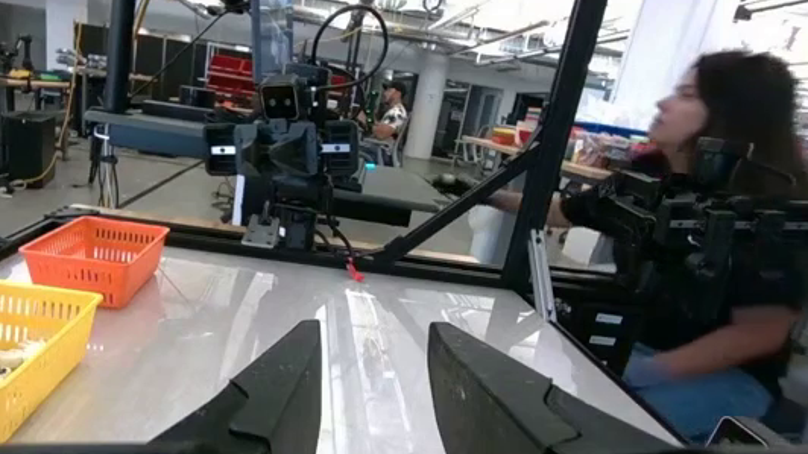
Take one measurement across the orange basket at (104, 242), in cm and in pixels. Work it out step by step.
True size ≈ 14.0 cm
Opposite edges: (20, 249), (154, 270)
Apparent size = √((154 - 20)² + (270 - 249)²) = 136 px
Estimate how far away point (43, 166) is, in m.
3.79
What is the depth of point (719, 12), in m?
3.06
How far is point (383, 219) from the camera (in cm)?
113.5
